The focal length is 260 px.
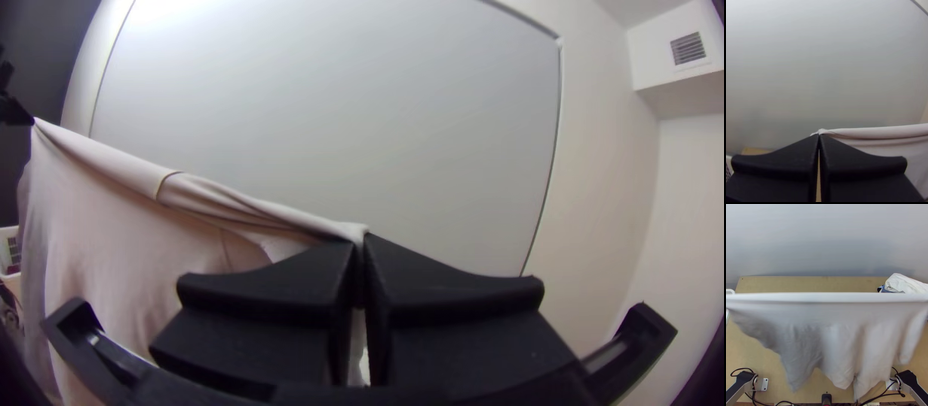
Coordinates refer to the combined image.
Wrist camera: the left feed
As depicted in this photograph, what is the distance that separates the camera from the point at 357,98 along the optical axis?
65.4 centimetres

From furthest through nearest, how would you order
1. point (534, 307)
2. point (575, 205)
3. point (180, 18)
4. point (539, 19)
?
1. point (575, 205)
2. point (539, 19)
3. point (180, 18)
4. point (534, 307)

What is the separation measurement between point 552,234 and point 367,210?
69.7 cm

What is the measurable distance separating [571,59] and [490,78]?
1.484ft

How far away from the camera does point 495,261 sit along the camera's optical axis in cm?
74.0

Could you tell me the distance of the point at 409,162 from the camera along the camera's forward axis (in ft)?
2.24

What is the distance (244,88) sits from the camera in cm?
62.4

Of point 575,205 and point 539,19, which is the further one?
point 575,205

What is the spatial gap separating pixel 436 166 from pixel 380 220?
0.711 feet

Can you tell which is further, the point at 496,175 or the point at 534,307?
the point at 496,175

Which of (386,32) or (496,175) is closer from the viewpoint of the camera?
(386,32)

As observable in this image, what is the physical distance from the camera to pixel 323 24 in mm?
624

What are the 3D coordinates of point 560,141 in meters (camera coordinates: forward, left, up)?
(0.700, -0.680, 0.103)

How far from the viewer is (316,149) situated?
0.66 m

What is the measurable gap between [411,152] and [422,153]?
0.03 meters

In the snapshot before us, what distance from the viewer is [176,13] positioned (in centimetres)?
57.3

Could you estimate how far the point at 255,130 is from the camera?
2.101 ft

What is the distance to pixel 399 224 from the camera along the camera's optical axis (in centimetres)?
69.7

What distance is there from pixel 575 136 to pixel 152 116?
4.758 ft

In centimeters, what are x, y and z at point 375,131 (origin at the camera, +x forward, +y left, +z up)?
(66.8, -3.4, 10.5)

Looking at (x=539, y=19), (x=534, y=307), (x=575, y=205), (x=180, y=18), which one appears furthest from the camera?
(x=575, y=205)

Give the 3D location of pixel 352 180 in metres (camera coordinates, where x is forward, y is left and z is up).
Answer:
(0.675, 0.028, -0.020)

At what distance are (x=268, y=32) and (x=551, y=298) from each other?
1404 millimetres
